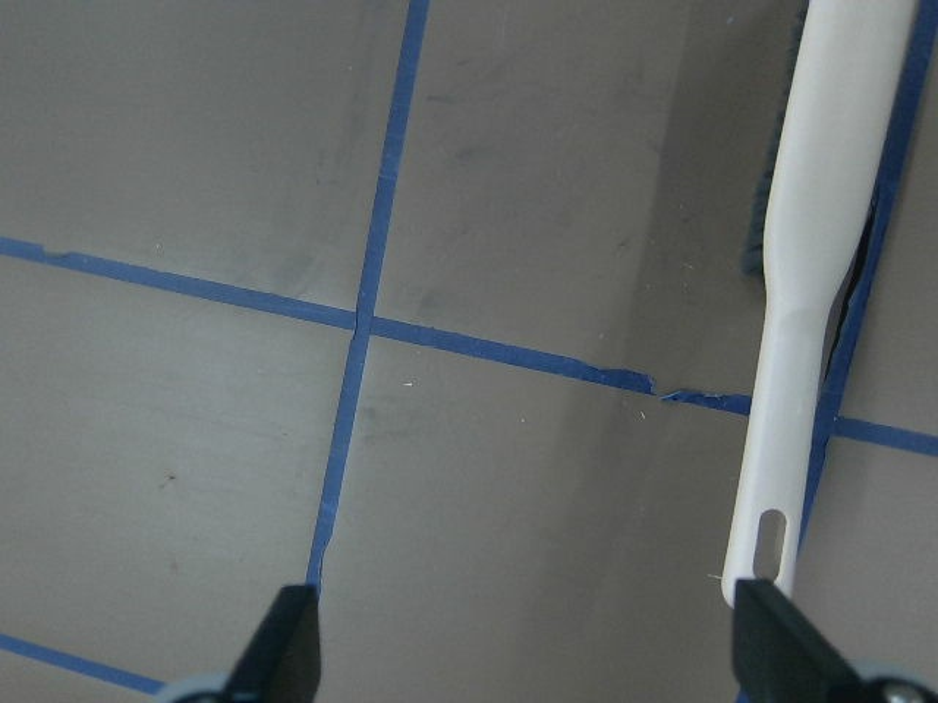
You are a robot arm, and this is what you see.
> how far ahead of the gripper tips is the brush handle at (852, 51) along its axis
Approx. 12.1 cm.
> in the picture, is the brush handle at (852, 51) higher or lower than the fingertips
Higher.
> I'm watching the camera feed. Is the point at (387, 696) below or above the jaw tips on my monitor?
Below.
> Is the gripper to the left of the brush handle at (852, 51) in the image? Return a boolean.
True
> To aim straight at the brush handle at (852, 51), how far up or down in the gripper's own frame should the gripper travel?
Up 16.7 cm.
